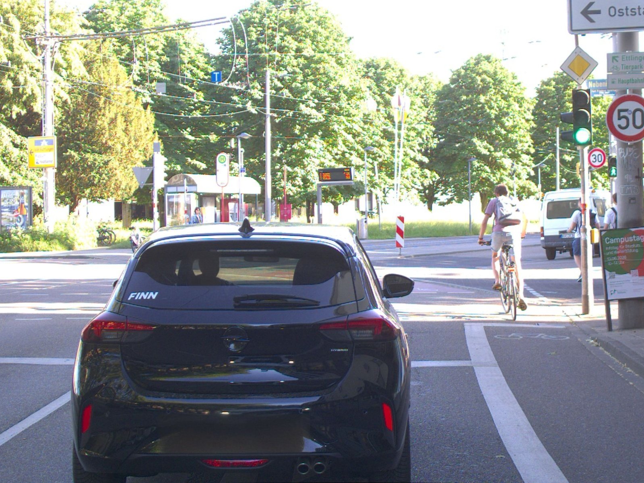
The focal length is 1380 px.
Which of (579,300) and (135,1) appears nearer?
(579,300)

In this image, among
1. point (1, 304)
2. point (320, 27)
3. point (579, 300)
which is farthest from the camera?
point (320, 27)

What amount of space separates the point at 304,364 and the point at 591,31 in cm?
1133

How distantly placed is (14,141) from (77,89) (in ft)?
12.2

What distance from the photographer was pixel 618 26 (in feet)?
54.8

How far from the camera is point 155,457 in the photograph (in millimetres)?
6447

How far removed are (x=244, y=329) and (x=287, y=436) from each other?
535 millimetres

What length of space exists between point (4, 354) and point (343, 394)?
8683 mm

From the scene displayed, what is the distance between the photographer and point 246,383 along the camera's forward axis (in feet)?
21.3

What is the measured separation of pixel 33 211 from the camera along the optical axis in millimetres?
55706

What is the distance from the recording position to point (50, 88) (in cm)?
5786

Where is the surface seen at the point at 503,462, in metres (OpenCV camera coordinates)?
(1.11, 1.34, 8.40)

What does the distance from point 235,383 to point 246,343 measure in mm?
195

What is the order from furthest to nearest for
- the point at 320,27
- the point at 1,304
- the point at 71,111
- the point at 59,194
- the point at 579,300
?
the point at 320,27
the point at 71,111
the point at 59,194
the point at 579,300
the point at 1,304

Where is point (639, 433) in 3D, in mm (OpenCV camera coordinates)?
(2197, 1319, 9507)

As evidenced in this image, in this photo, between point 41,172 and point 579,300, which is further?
point 41,172

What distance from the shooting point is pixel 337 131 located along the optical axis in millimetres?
76833

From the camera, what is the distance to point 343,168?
76.6 m

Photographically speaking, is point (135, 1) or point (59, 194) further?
point (135, 1)

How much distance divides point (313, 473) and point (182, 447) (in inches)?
24.5

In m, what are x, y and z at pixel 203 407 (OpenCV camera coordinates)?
(-0.55, 0.77, 6.43)

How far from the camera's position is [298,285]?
21.7 feet

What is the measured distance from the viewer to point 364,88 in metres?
75.1
